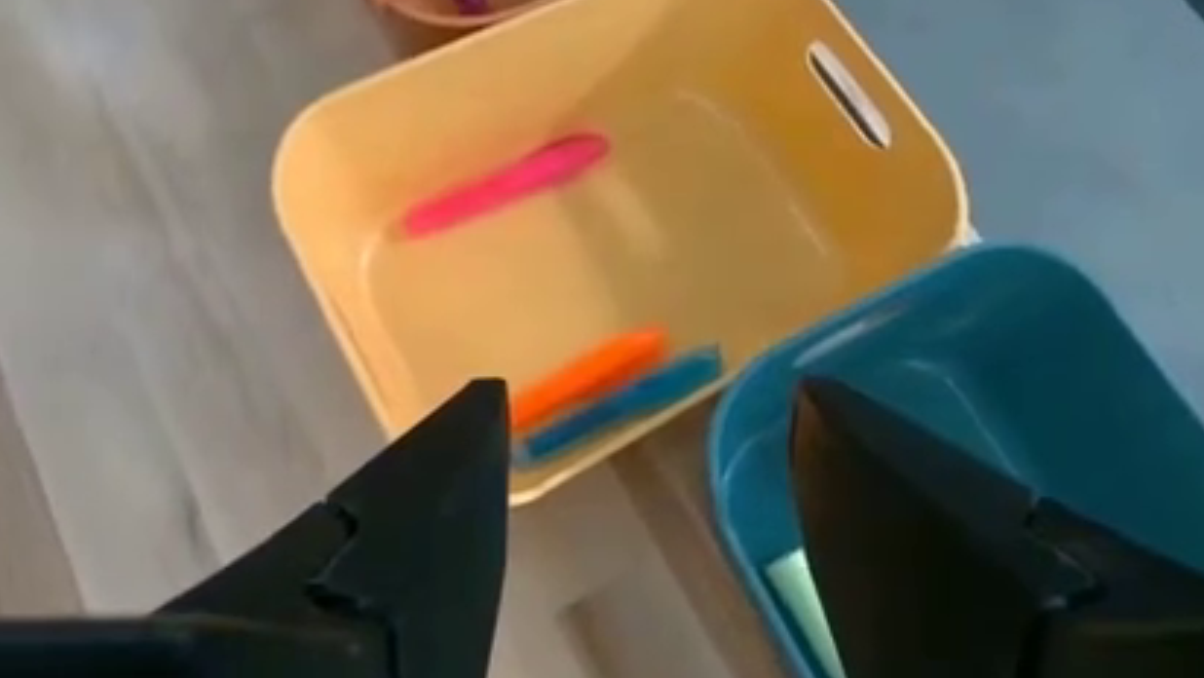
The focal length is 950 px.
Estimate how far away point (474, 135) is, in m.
0.358
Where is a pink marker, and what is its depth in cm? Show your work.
Location: (504, 188)
Opposite edges: (403, 235), (604, 140)
Apparent span = sqrt((604 - 403)**2 + (235 - 140)**2) = 222 px
Real span ~ 8.9 cm
Distance from the camera = focal length * real span / apparent span = 950 * 8.9 / 222 = 38.1 cm
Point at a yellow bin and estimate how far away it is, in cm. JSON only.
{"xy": [349, 226], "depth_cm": 35.0}
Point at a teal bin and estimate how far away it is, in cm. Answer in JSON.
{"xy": [992, 398], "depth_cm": 35.4}
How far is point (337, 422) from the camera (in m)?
0.343
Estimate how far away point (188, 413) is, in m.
0.339
